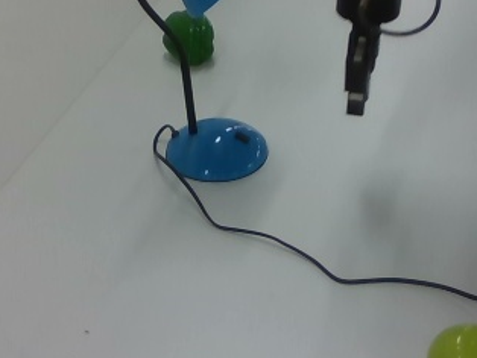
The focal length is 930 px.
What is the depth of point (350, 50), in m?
1.09
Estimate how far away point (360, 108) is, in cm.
111.6
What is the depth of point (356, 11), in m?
1.04
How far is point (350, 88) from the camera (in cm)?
108.6
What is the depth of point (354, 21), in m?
1.05
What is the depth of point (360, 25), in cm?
105.1
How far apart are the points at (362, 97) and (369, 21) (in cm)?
10.2
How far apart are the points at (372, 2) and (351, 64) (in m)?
0.07
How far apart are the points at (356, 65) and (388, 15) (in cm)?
6.6
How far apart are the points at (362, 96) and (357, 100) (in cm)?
0.9
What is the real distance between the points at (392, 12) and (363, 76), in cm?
7.8
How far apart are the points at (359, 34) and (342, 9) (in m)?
0.03
